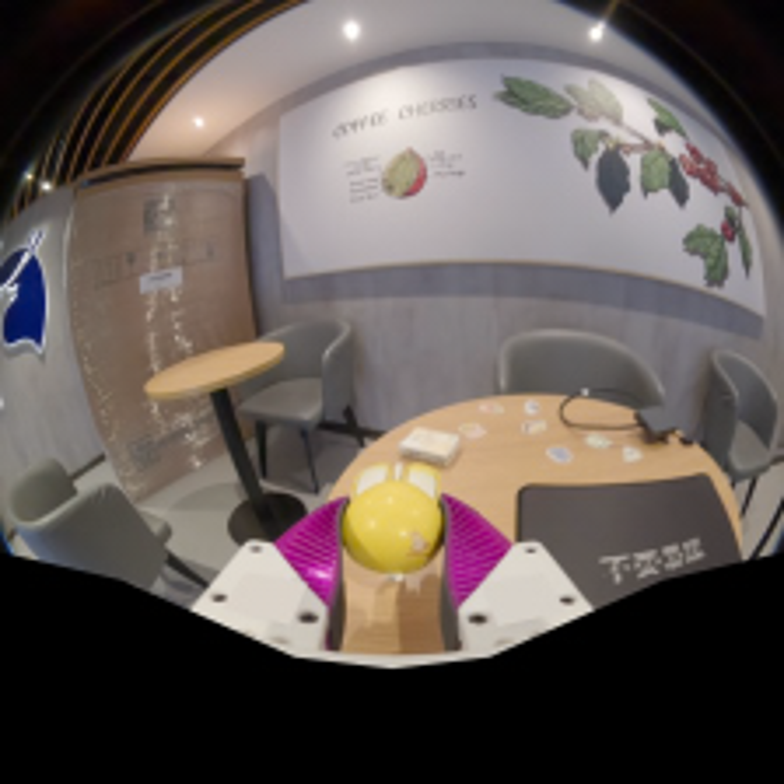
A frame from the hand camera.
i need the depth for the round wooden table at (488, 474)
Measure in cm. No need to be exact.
The round wooden table at (488, 474) sits about 35 cm away.
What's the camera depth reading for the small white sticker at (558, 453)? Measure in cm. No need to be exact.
I'd estimate 36 cm.
